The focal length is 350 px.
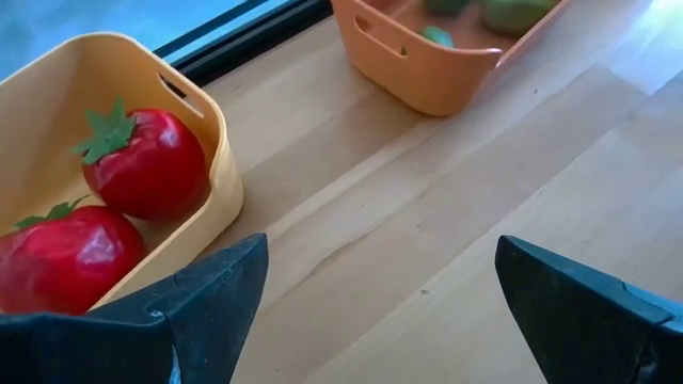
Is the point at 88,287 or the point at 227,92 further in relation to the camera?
the point at 227,92

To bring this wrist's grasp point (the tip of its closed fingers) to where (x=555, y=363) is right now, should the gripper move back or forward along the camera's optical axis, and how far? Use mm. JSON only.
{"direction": "back", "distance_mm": 31}

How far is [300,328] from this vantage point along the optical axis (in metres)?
0.209

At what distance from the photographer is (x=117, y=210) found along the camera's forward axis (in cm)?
20.6

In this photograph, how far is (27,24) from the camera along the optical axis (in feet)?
5.443

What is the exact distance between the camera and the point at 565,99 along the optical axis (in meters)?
0.271

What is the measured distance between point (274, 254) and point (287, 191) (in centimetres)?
4.7

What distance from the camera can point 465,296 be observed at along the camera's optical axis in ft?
0.695

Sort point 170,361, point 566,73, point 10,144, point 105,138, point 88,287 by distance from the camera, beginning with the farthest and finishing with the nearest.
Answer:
point 566,73 → point 10,144 → point 105,138 → point 88,287 → point 170,361

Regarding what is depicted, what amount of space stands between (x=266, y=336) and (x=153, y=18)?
1.912m

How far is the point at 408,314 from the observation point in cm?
20.9

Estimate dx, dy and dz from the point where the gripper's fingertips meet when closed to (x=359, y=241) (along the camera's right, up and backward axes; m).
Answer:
(-0.001, -0.012, -0.121)

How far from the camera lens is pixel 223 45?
295 mm

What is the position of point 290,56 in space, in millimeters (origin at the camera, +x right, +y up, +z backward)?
(-48, 123, -305)

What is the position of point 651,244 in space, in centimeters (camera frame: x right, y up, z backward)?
(19.6, -3.2, -21.9)

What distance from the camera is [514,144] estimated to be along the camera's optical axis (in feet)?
0.839

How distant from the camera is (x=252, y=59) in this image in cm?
30.6

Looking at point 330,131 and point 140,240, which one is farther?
point 330,131

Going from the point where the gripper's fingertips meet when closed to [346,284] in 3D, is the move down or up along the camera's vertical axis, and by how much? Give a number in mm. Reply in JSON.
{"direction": "down", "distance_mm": 37}

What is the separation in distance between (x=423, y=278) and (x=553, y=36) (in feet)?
0.815

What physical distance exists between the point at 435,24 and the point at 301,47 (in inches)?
4.82

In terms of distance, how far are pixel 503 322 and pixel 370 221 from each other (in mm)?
101

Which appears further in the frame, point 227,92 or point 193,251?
point 227,92

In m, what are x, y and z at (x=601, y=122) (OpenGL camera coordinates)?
(0.195, 0.056, -0.260)

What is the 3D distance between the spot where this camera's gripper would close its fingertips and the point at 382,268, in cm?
11.7

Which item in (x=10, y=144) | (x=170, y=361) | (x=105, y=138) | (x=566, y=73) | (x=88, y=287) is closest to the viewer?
(x=170, y=361)

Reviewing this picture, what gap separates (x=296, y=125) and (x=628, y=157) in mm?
246
